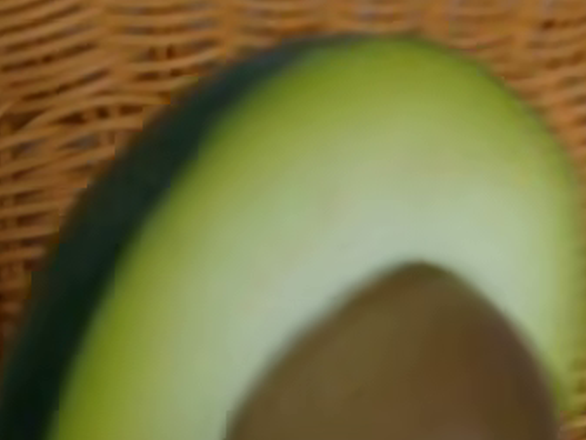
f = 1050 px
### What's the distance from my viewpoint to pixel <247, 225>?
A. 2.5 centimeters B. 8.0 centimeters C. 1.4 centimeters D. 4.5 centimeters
B. 8.0 centimeters

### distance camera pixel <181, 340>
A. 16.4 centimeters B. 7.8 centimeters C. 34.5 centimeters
B. 7.8 centimeters

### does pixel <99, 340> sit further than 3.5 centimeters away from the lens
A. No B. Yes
B. Yes

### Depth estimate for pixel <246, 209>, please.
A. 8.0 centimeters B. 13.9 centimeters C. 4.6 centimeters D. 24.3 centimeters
A. 8.0 centimeters

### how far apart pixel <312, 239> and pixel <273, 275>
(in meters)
0.004 meters.

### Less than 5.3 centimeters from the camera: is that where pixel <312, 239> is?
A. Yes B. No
B. No

